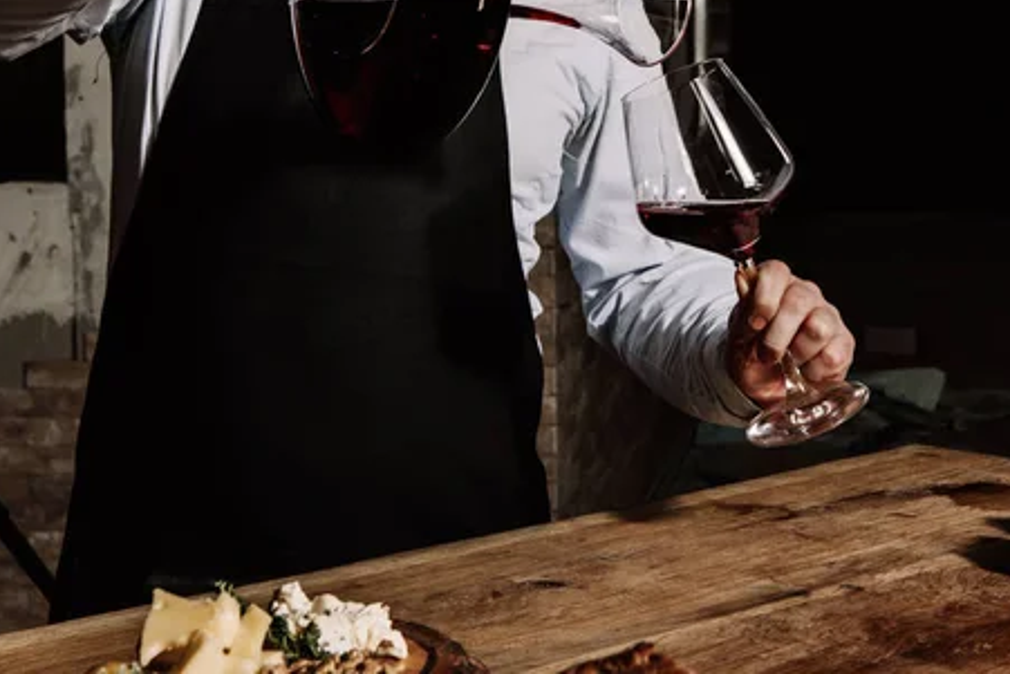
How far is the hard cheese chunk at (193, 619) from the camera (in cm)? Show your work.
Endpoints: (142, 628), (239, 628)
Real size ≈ 5.6 cm
Apparent size = 239 - 142 = 97 px
Focal length ≈ 1640 px
Distance = focal length * real size / apparent size = 1640 * 5.6 / 97 = 94.7 cm
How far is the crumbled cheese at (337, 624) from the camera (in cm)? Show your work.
Endpoints: (268, 638), (404, 638)
Real size ≈ 8.0 cm
Apparent size = 404 - 268 = 136 px
Distance = focal length * real size / apparent size = 1640 * 8.0 / 136 = 96.5 cm
